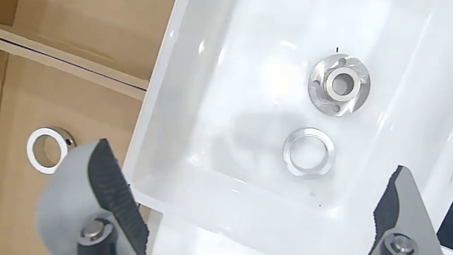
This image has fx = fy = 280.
1. Tell me the width of the silver flanged hub seen at x=339, y=80 in the real world.
[A] 2.1 in
[B] 1.1 in
[C] 0.3 in
[D] 0.6 in
A
2. What distance separates the silver flanged hub seen at x=339, y=80 from the camera?
[A] 5.6 in
[B] 9.7 in
B
